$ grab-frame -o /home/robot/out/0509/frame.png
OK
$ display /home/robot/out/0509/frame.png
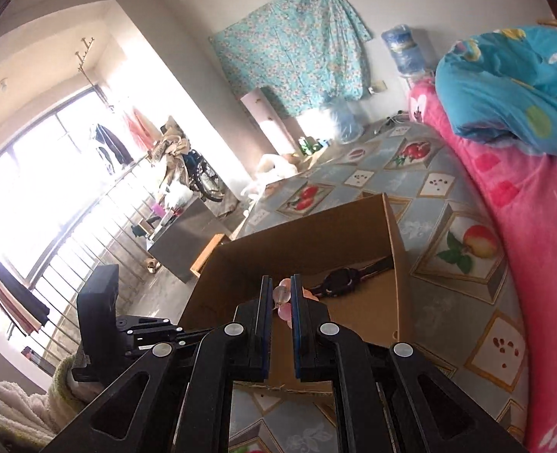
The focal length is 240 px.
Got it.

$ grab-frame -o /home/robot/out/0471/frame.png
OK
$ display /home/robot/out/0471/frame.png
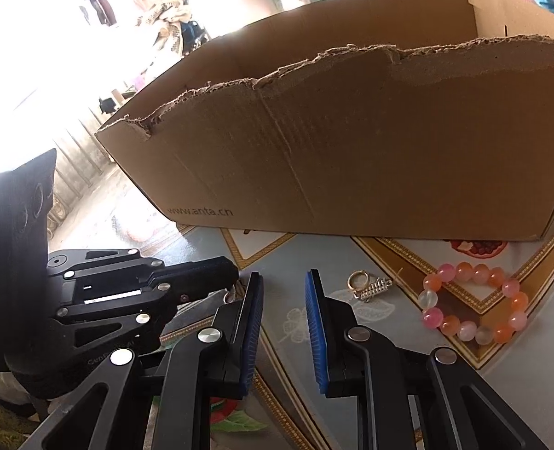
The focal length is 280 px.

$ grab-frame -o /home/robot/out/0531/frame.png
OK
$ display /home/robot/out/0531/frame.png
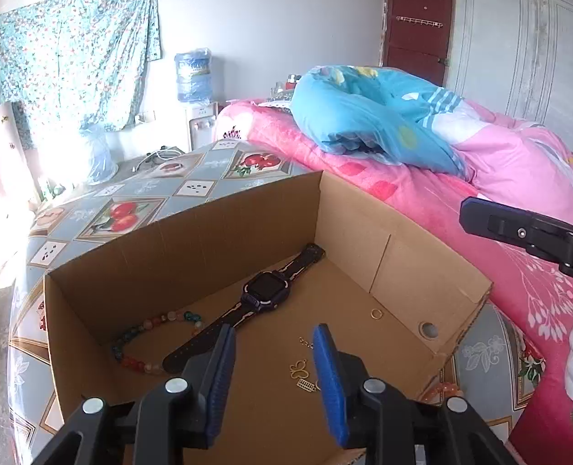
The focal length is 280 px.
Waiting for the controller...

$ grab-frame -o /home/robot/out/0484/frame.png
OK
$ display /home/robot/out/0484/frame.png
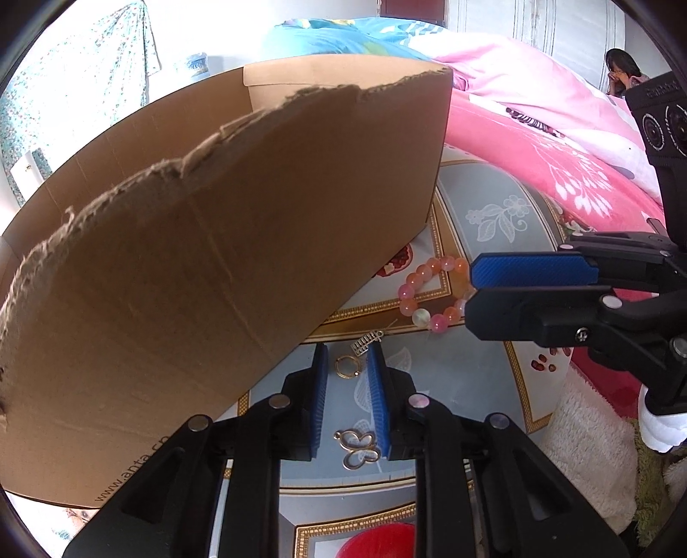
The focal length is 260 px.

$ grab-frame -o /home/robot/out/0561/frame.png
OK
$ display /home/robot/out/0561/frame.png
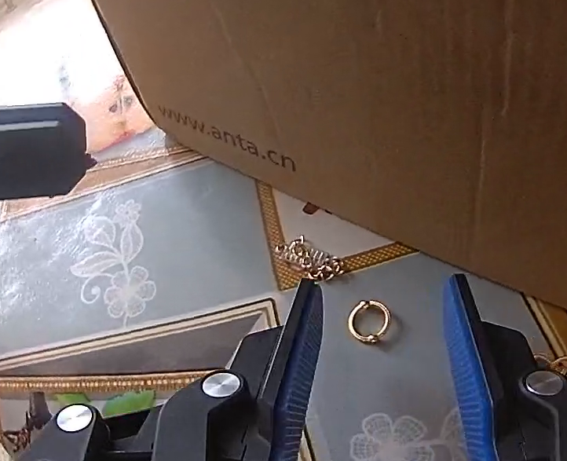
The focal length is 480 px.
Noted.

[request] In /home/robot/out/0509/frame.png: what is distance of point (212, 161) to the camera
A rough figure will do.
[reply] Approximately 2.0 m.
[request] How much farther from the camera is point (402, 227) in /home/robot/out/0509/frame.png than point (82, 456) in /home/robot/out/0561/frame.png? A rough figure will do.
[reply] 0.3 m.
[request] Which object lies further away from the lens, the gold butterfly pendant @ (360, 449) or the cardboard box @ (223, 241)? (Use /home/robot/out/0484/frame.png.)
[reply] The gold butterfly pendant.
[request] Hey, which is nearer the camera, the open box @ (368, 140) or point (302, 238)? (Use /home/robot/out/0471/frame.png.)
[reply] The open box @ (368, 140).
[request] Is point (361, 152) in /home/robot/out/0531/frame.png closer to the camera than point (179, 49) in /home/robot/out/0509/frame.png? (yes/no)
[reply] Yes.
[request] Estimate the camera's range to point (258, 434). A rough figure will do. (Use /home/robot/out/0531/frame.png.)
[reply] Approximately 0.2 m.
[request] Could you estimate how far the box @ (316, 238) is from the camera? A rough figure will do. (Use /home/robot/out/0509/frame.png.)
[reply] Approximately 0.3 m.
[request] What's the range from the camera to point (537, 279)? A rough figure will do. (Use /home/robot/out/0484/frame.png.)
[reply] Approximately 0.1 m.
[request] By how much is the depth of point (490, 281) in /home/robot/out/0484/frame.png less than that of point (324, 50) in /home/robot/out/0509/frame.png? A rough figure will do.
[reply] 1.4 m.
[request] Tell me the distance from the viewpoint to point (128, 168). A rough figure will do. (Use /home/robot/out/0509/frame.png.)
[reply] Approximately 2.1 m.
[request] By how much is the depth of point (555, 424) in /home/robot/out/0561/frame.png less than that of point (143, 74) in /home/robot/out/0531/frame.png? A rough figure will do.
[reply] 1.5 m.
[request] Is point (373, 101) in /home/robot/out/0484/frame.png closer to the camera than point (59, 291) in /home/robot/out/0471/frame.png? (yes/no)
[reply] Yes.
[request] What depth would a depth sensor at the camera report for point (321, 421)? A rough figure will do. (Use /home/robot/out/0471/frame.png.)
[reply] Approximately 0.1 m.
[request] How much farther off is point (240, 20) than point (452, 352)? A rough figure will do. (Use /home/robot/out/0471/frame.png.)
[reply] Approximately 1.4 m.
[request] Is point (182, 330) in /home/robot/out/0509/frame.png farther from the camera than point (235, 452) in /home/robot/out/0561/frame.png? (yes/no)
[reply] Yes.
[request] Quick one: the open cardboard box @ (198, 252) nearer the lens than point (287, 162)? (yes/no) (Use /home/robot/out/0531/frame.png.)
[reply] Yes.
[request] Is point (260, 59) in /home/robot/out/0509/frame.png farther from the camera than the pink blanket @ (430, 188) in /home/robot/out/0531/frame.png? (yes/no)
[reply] Yes.
